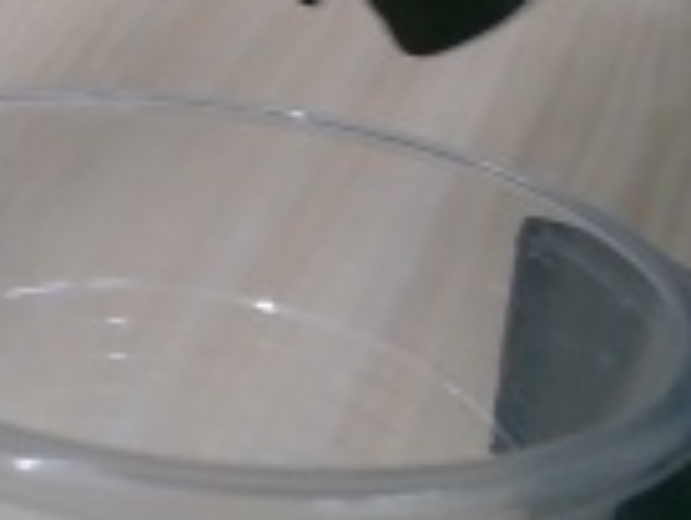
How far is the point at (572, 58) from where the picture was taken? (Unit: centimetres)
29.5 centimetres

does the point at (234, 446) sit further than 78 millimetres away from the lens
Yes

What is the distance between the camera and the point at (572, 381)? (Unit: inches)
3.9 inches

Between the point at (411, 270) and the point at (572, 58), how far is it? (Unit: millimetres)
188 millimetres

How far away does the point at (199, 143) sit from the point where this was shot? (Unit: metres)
0.126 metres

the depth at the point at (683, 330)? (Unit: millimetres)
85 millimetres

